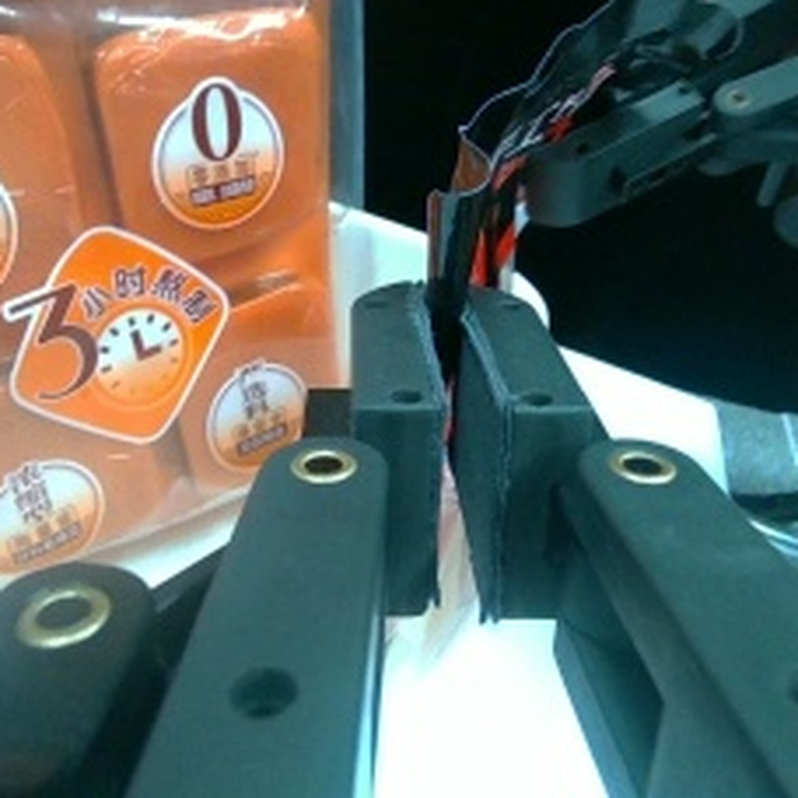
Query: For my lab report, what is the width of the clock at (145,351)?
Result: 2.2 cm
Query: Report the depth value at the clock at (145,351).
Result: 19.9 cm
